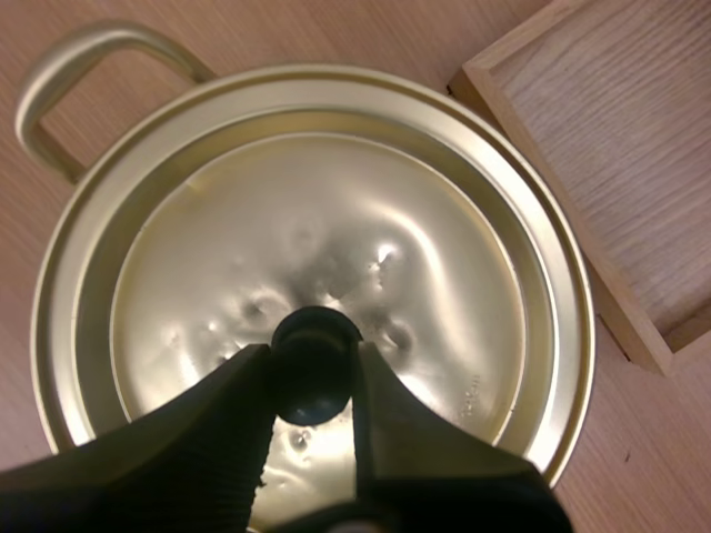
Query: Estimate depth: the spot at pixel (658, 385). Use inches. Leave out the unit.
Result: 8.3
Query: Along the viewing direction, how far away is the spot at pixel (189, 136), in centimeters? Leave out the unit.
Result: 12.7
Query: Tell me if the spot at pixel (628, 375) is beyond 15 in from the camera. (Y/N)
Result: N
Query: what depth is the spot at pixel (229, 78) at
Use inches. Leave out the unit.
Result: 4.9
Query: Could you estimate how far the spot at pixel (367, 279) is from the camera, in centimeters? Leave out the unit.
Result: 15.0
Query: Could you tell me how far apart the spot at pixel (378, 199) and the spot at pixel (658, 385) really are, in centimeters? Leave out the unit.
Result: 17.8
